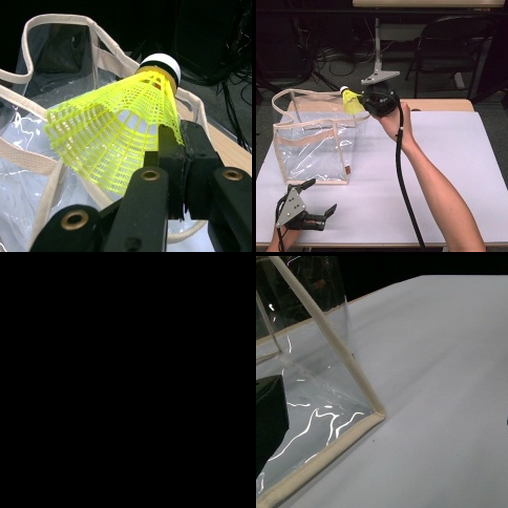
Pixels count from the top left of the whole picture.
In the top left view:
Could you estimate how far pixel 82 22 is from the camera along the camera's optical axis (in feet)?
0.97

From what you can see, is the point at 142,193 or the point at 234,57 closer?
the point at 142,193

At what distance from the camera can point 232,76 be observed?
167.4 cm

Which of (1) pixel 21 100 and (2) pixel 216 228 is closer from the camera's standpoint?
(2) pixel 216 228

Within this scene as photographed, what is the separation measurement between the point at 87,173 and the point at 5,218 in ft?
0.82

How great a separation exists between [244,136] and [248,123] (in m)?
0.13

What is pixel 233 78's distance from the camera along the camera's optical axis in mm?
1653

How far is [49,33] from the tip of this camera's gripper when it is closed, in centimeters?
26.0

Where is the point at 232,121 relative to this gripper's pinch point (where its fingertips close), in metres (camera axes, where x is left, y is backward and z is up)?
(-0.639, -1.233, 0.036)

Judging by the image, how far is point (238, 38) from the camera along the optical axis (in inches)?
60.29

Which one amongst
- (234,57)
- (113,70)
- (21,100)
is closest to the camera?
(21,100)

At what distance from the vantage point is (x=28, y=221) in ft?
1.08

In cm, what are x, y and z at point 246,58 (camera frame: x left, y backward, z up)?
(-93.0, -164.9, 52.7)

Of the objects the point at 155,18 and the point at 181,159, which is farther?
the point at 155,18

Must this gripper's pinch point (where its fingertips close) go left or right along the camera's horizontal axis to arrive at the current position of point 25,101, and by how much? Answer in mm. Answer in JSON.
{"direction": "left", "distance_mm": 117}

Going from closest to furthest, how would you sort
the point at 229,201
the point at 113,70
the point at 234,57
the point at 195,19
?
the point at 229,201 < the point at 113,70 < the point at 195,19 < the point at 234,57

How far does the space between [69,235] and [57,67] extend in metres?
0.31

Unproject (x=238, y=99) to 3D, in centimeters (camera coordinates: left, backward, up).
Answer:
(-78.2, -148.8, 18.7)

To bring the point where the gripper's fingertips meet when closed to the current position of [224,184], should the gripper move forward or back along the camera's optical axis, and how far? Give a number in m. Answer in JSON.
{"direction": "back", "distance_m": 0.046}

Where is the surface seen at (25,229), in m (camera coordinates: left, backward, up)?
(0.130, -0.322, -0.137)

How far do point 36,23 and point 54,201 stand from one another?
21.5 centimetres

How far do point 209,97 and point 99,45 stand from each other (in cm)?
134.2

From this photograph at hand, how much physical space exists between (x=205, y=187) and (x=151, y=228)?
3.4 centimetres

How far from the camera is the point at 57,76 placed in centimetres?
34.2

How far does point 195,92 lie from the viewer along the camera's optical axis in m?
1.55

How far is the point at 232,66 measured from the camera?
1584 millimetres

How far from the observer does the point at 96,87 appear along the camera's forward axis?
35.4cm
